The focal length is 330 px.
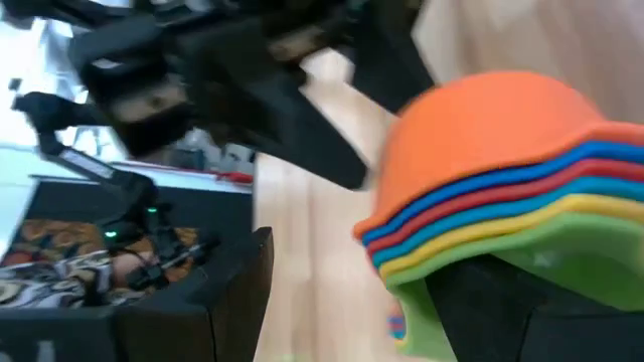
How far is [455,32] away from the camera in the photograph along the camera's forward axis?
20.5 cm

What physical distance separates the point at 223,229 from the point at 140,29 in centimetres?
244.3

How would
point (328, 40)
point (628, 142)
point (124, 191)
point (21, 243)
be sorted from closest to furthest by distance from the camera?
1. point (628, 142)
2. point (328, 40)
3. point (124, 191)
4. point (21, 243)

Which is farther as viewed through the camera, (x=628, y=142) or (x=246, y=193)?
(x=246, y=193)

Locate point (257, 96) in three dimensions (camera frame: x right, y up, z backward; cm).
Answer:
(-2.3, 3.1, -12.0)

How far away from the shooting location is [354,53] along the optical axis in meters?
0.170

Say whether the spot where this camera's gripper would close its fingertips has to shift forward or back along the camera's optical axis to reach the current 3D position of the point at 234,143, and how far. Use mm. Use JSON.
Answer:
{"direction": "forward", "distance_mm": 43}

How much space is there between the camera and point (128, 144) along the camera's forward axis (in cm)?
13.4

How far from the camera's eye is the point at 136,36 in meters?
0.108

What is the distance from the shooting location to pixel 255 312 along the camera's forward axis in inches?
3.34

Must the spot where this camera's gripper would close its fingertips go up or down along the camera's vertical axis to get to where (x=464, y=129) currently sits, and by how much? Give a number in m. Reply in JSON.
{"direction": "up", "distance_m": 0.032}

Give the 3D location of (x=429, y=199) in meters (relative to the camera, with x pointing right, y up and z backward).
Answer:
(0.028, -0.004, -0.081)

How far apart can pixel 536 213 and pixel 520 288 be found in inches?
0.65

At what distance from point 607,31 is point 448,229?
12.5cm

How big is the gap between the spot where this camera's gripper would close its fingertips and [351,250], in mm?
167

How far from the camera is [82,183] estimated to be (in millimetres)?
2286

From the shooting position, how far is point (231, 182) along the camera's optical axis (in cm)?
293.5

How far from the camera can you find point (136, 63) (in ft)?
0.370

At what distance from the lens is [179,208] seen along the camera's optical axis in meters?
2.419

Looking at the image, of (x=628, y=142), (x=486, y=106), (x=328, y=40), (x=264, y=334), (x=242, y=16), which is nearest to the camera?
(x=628, y=142)

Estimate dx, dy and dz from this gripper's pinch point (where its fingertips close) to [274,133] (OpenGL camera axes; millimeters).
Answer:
(-29, 38, -25)

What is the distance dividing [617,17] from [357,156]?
0.394 feet

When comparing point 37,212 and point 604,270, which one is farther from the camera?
point 37,212

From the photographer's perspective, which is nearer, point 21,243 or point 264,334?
point 264,334

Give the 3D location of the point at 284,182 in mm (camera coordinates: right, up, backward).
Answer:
(-45, -1, -434)

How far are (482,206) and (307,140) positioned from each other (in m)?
0.065

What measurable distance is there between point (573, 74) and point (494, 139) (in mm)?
99
